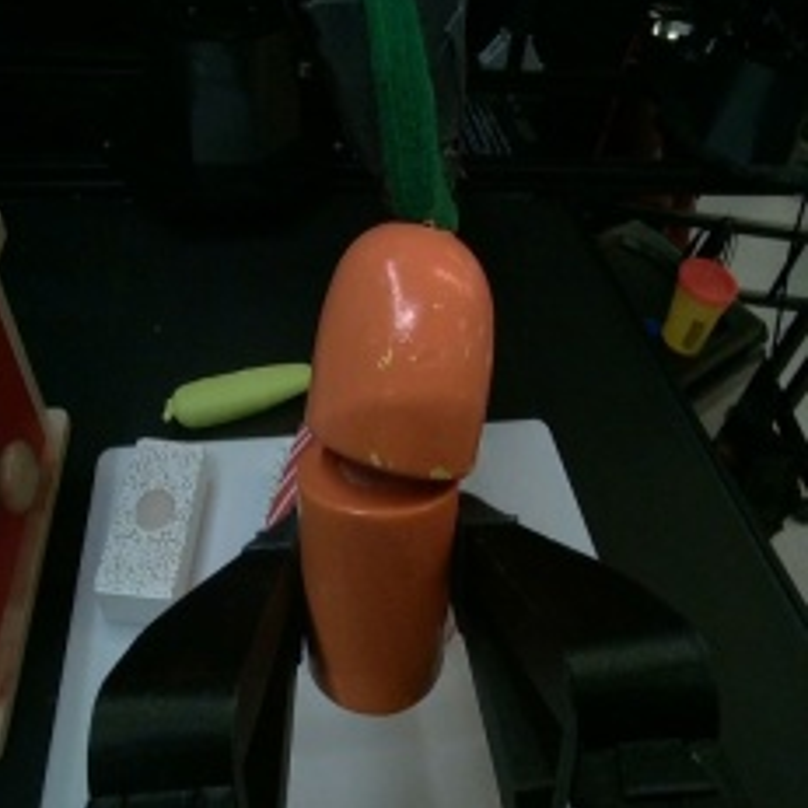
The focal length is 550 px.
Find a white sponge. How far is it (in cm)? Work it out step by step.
Location: (148, 554)
Endpoints: (114, 524), (192, 540)
Apparent size = √((192 - 114)² + (540 - 524)²) = 80 px
True size ≈ 3.8 cm
Depth = focal length × true size / apparent size = 550 × 3.8 / 80 = 26.1 cm
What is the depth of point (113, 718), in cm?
7.0
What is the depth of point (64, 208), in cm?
43.6
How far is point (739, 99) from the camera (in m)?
0.60
